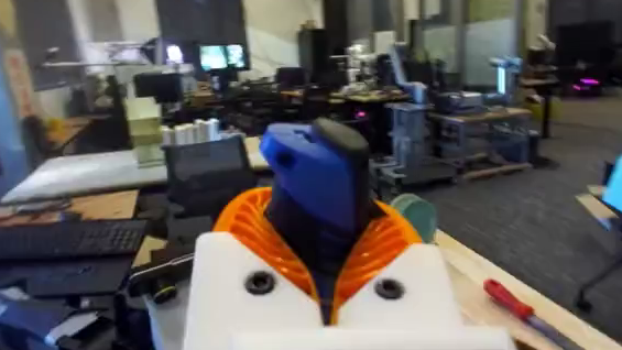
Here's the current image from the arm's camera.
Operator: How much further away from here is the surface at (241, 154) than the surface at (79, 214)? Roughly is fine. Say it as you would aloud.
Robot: sixty-two centimetres
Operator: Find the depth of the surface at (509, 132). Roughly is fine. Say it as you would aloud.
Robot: four hundred seventy-five centimetres
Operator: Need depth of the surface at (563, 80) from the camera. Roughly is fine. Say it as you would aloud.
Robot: five hundred fifty-four centimetres
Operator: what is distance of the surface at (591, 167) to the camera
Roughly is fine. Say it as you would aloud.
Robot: four hundred seventy centimetres
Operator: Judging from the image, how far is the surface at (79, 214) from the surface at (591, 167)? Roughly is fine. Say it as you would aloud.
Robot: five hundred twenty-five centimetres
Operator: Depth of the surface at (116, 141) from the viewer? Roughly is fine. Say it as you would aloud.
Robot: four hundred sixty-five centimetres
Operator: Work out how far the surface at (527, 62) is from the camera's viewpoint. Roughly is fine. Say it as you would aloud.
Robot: five hundred fifty-eight centimetres
